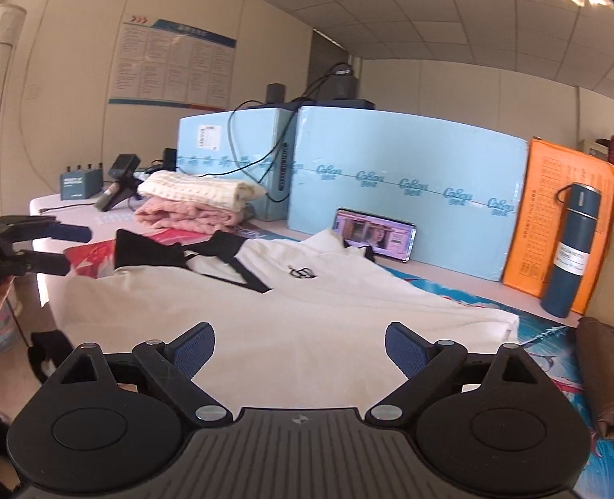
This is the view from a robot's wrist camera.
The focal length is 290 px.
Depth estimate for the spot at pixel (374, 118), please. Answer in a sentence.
In this image, the depth of the spot at pixel (374, 118) is roughly 0.514 meters.

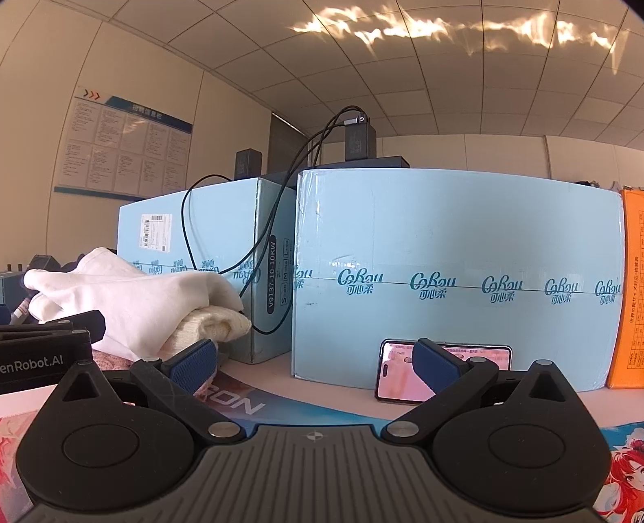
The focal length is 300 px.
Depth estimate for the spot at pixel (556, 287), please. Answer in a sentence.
In this image, the depth of the spot at pixel (556, 287) is roughly 0.281 meters.

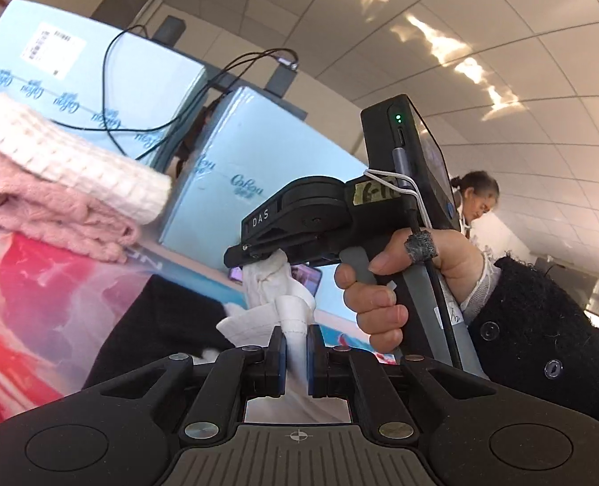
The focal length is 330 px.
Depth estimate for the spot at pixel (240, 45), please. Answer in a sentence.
In this image, the depth of the spot at pixel (240, 45) is roughly 3.639 meters.

